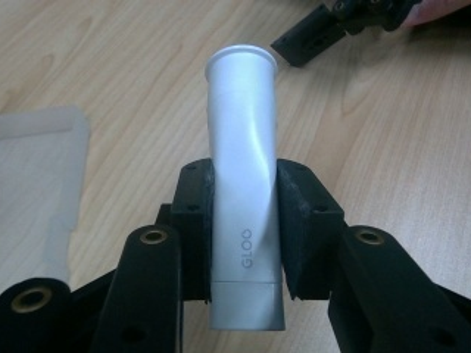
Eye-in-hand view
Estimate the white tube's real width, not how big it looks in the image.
Approx. 0.7 inches

